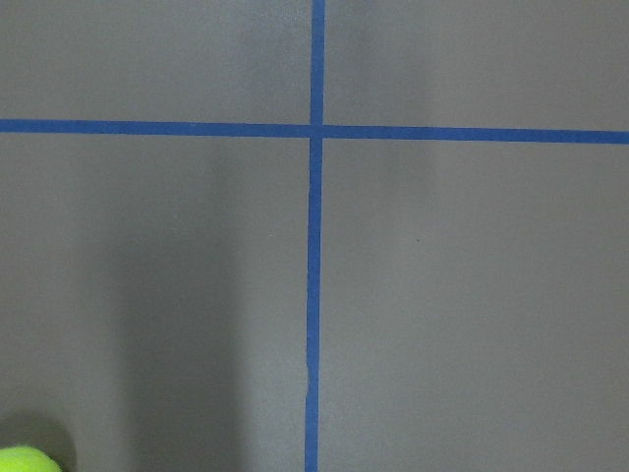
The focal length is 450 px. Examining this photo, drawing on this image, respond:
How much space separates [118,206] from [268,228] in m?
0.118

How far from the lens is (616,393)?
1.217ft

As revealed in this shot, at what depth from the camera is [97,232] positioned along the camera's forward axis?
1.160ft

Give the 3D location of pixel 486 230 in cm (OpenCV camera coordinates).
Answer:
(13.8, -0.3, 36.5)

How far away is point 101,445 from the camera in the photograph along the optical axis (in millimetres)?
354

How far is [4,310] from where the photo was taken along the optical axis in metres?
0.351

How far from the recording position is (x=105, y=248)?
354 mm

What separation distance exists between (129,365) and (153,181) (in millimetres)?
145

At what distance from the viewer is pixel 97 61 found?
1.159 feet

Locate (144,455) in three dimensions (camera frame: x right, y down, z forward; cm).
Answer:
(-13.3, 17.4, 35.6)

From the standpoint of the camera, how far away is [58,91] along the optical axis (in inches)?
13.86

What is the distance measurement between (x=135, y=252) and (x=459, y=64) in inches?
11.71

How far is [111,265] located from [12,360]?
10.6cm

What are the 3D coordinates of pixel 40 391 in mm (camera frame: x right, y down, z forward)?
(-214, 123, 352)

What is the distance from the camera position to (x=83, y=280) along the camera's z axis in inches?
13.91

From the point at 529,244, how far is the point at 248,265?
0.227 m

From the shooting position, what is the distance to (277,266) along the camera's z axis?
359mm

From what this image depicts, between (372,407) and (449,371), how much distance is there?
2.69 inches
